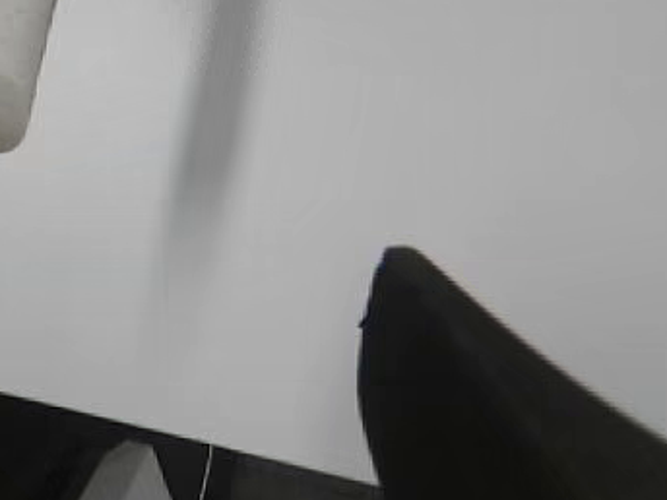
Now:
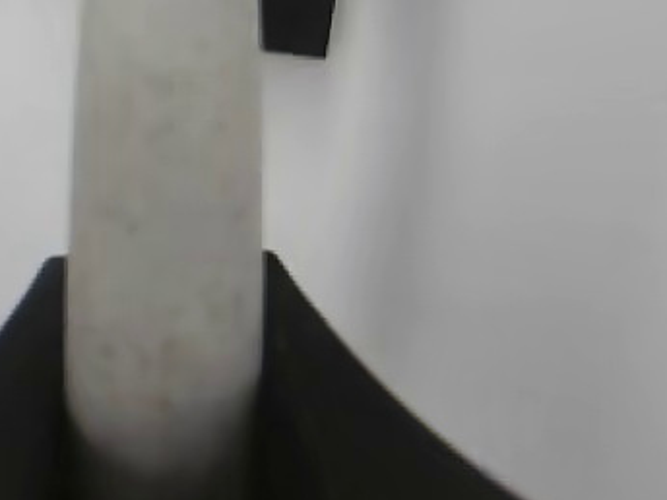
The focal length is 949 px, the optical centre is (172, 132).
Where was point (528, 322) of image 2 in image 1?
[422, 172]
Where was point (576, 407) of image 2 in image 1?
[465, 253]
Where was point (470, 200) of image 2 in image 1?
[372, 60]
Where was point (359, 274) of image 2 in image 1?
[273, 124]
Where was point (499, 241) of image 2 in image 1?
[397, 97]
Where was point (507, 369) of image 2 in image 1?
[402, 214]
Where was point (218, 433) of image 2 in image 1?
moved
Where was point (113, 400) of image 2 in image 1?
moved
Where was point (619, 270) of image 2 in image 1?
[503, 126]
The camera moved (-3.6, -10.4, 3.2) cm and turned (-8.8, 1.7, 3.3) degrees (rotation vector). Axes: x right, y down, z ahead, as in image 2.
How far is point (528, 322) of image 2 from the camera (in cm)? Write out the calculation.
Same point in image 1: (422, 172)
Lens distortion: small
With the camera's turn undone = (422, 172) rotated by (8.8, -1.7, -3.3) degrees = (391, 12)
Parallax in y = 12 - 322 = -310 px
Pixels from centre = 12 - 132 = -120 px
Depth = (focal length · move down - pixels from centre · move ahead) / parallax = (949 · (-10.4) - (-120) · 3.2) / (-310) = (-9869.6 - (-384)) / (-310) = -9485.6 / (-310) = 30.6 cm
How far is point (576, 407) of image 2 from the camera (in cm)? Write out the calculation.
Same point in image 1: (465, 253)
Lens distortion: small
With the camera's turn undone = (465, 253) rotated by (8.8, -1.7, -3.3) degrees = (435, 90)
Parallax in y = 90 - 407 = -317 px
Pixels from centre = 90 - 132 = -42 px
Depth = (focal length · move down - pixels from centre · move ahead) / parallax = (949 · (-10.4) - (-42) · 3.2) / (-317) = (-9869.6 - (-134.4)) / (-317) = -9735.2 / (-317) = 30.7 cm
